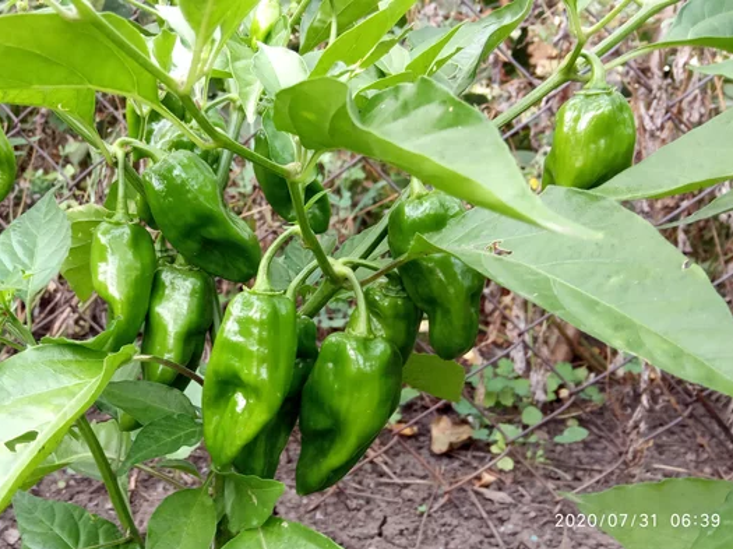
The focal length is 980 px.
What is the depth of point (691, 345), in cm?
30.3
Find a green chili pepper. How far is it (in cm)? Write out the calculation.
Position in the image: (200, 217)
Edges: (158, 162), (247, 278)
Span in pixels = √((247 − 158)² + (278 − 162)²) = 146 px
True span ≈ 6.2 cm
Depth = focal length × true span / span in pixels = 980 × 6.2 / 146 = 41.6 cm
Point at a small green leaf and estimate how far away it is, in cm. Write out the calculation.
Position in the image: (418, 141)
Edges: (281, 91), (588, 231)
Span in pixels = √((588 − 281)² + (231 − 91)²) = 337 px
True span ≈ 9.6 cm
Depth = focal length × true span / span in pixels = 980 × 9.6 / 337 = 27.9 cm
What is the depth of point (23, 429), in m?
0.32
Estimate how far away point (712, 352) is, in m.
0.30
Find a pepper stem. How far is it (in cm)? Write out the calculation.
Position in the image: (360, 303)
Edges: (345, 264), (365, 335)
Span in pixels = √((365 − 345)² + (335 − 264)²) = 74 px
True span ≈ 3.0 cm
Depth = focal length × true span / span in pixels = 980 × 3.0 / 74 = 39.7 cm
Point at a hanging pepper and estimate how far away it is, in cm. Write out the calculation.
Position in the image: (250, 366)
Edges: (222, 467), (289, 229)
Span in pixels = √((289 − 222)² + (467 − 229)²) = 247 px
True span ≈ 9.8 cm
Depth = focal length × true span / span in pixels = 980 × 9.8 / 247 = 38.9 cm
